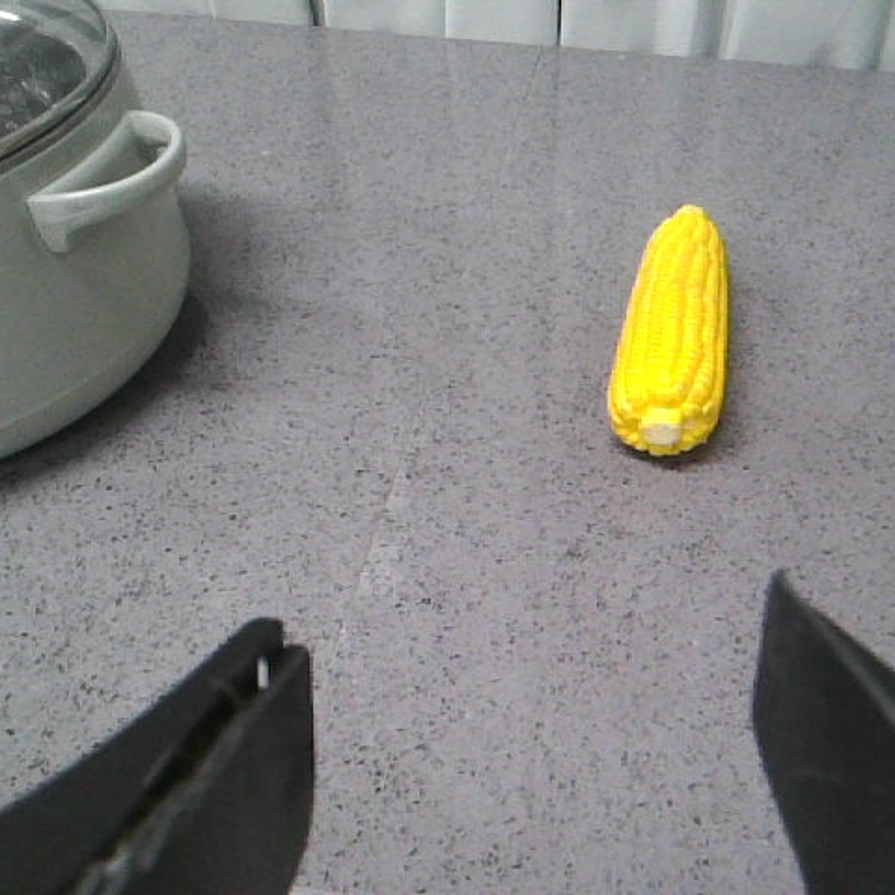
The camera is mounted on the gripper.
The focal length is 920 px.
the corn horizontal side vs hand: Right
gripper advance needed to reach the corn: 28.6 centimetres
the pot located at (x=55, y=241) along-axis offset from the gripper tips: 25.7 centimetres
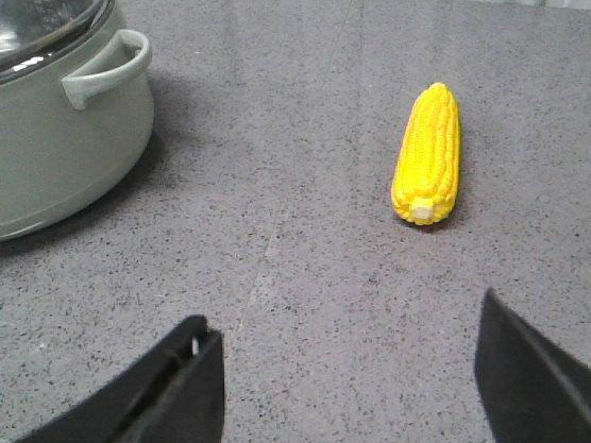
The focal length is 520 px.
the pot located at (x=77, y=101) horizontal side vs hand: Left
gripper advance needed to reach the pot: 25.6 centimetres
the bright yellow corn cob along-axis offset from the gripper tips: 27.9 centimetres
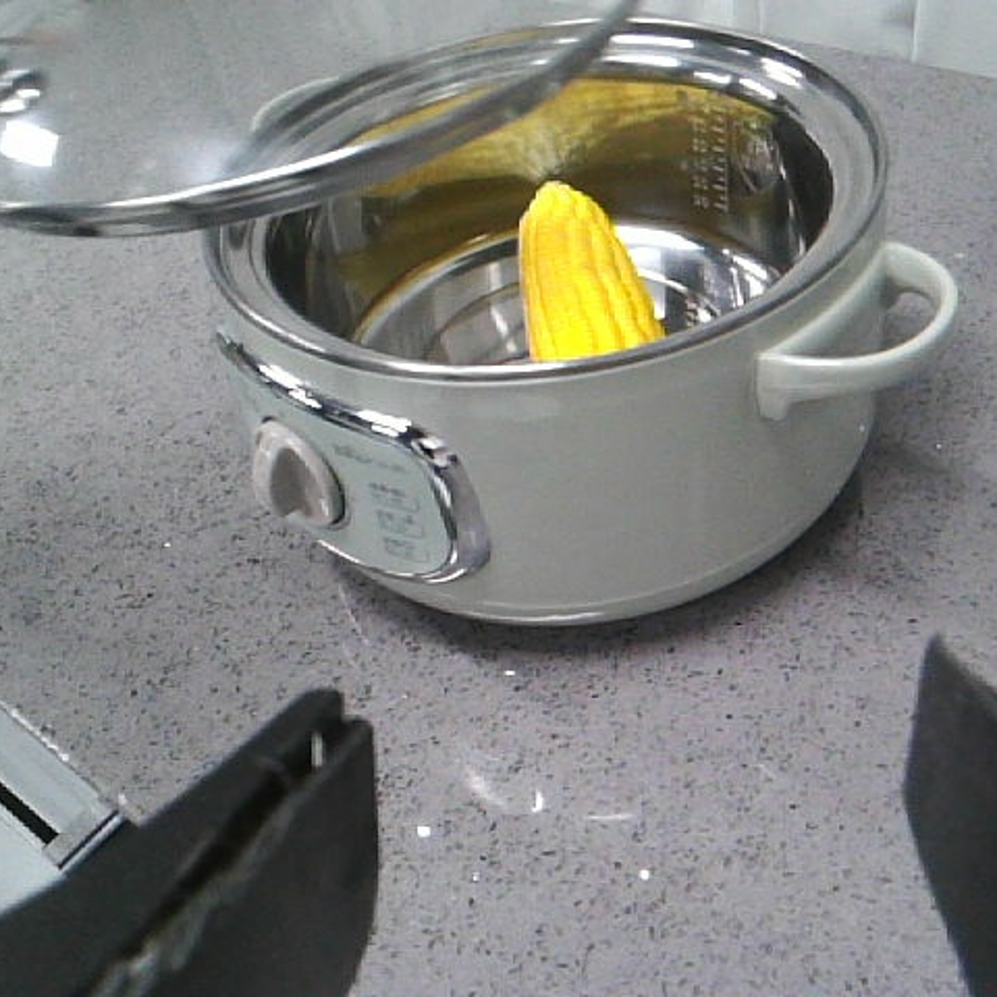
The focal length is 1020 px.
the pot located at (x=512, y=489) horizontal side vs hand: Left
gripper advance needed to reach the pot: 19.0 centimetres
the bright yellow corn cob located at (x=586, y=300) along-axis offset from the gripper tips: 27.2 centimetres
